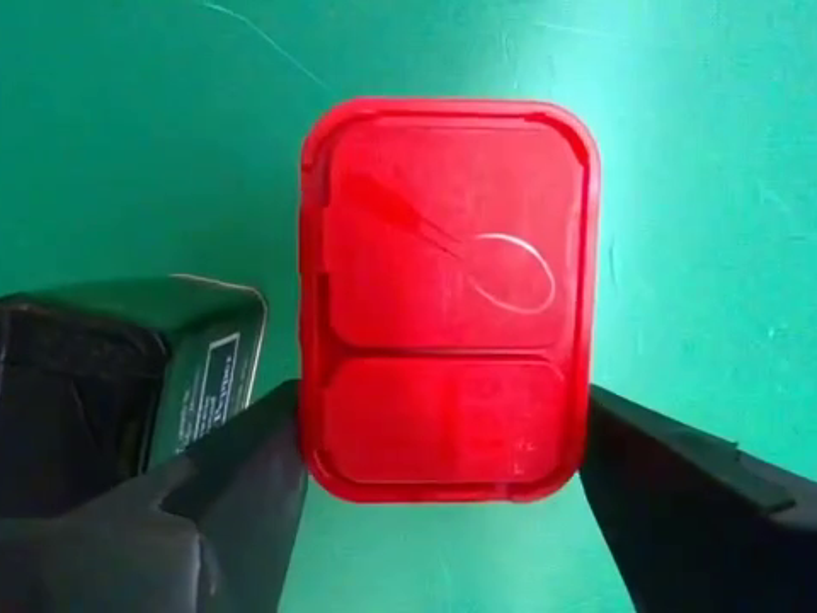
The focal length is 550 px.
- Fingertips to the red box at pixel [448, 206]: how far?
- The red box at pixel [448, 206] sits 0.043 m from the gripper's fingertips.
